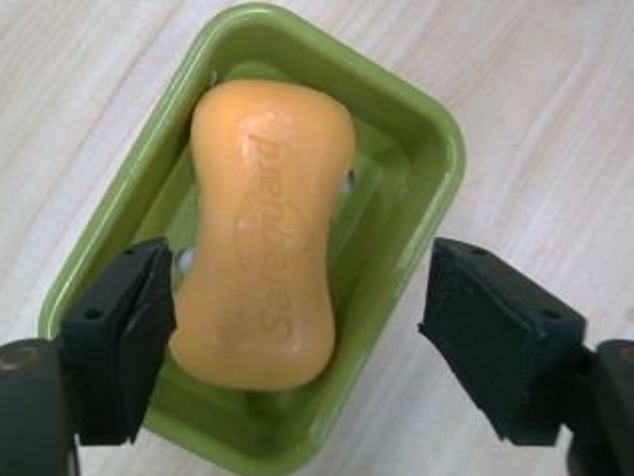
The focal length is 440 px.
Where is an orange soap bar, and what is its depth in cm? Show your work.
Position in the image: (273, 131)
Edge pixels: (249, 389), (278, 83)
Size in the image = √((278 - 249)² + (389 - 83)²) = 307 px
True size ≈ 8.8 cm
Distance from the camera = focal length × true size / size in the image = 440 × 8.8 / 307 = 12.6 cm
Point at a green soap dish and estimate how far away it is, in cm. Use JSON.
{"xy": [257, 432], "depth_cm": 13.8}
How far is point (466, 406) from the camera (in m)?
0.17
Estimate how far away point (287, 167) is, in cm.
12.5
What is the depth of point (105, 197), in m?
0.12
